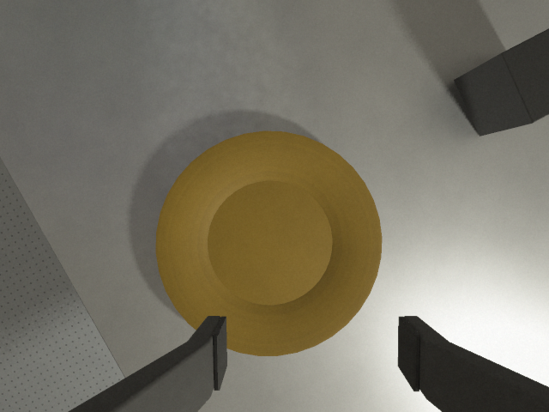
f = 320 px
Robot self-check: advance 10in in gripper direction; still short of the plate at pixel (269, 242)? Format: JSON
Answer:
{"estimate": false}
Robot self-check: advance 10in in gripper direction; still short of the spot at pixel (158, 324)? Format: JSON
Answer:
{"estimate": false}
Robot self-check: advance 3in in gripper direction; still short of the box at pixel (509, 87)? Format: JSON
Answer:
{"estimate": true}
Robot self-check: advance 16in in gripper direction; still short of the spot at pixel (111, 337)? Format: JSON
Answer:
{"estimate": false}
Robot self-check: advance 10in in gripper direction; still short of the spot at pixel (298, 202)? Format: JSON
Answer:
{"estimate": false}
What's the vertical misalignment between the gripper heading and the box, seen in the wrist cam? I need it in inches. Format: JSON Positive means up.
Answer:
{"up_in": 5.4}
